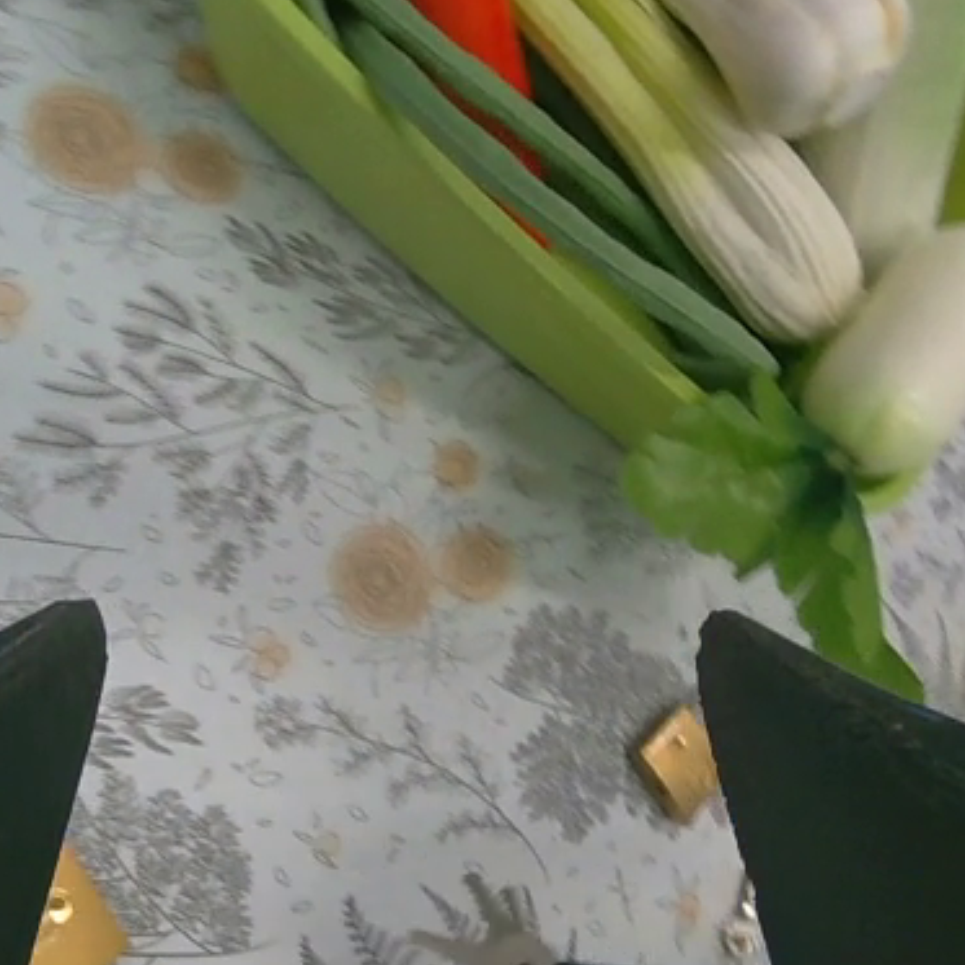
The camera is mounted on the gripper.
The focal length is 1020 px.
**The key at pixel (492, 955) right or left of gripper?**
right

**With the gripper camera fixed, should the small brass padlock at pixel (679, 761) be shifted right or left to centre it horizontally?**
left

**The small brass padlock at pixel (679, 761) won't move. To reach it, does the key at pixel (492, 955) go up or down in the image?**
up

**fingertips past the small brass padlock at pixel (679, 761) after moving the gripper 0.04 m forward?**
nope

